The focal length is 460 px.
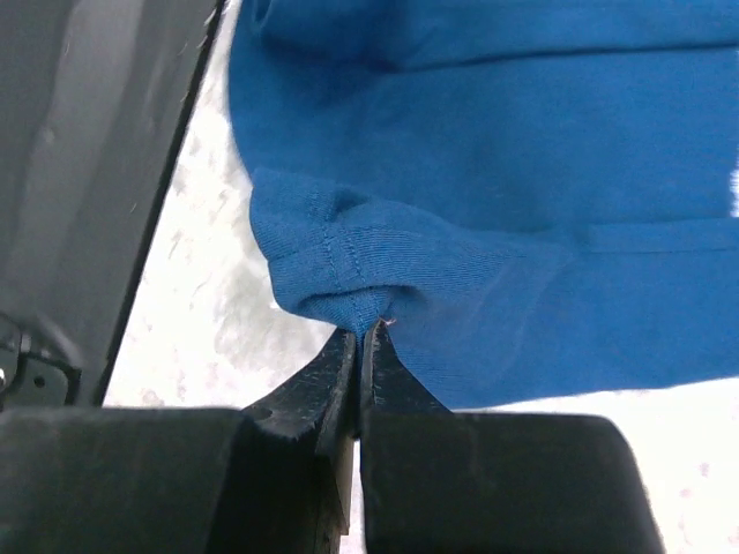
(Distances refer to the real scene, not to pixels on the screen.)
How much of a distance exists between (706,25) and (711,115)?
4.3cm

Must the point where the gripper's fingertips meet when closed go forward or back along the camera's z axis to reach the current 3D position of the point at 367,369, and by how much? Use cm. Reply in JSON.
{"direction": "back", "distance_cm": 4.9}

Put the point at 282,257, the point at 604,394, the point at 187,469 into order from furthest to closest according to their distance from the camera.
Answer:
the point at 604,394, the point at 282,257, the point at 187,469

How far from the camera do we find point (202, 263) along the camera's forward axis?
0.237 meters

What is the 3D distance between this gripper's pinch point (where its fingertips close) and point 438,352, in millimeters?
81

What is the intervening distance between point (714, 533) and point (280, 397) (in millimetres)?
296

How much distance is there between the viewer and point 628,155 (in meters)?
0.227

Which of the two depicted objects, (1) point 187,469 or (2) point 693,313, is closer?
(1) point 187,469

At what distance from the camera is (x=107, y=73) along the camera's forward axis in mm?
224

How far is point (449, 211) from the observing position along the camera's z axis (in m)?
0.229

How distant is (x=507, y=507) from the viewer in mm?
29

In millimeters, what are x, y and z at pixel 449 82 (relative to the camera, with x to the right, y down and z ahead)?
(35, -96, 225)

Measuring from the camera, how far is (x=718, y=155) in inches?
8.99

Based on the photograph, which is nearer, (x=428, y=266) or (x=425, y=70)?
(x=428, y=266)

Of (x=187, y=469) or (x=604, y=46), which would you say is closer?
(x=187, y=469)

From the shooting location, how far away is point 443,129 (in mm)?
229

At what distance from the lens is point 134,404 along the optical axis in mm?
245

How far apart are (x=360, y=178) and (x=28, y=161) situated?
0.170 meters

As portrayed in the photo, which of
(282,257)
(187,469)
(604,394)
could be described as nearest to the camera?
(187,469)

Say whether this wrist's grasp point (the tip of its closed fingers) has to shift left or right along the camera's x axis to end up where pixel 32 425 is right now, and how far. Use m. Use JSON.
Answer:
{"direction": "left", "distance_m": 0.020}

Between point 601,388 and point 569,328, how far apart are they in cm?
3.9

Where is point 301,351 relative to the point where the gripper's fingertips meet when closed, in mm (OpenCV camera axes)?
(-36, 22, 93)

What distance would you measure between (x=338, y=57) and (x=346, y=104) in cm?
2.2

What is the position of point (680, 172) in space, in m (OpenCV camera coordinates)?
(0.154, -0.052, 0.229)

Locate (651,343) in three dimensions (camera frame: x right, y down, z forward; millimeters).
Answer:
(143, 36, 236)

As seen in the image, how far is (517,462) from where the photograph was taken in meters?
0.031

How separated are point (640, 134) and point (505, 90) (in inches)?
2.85
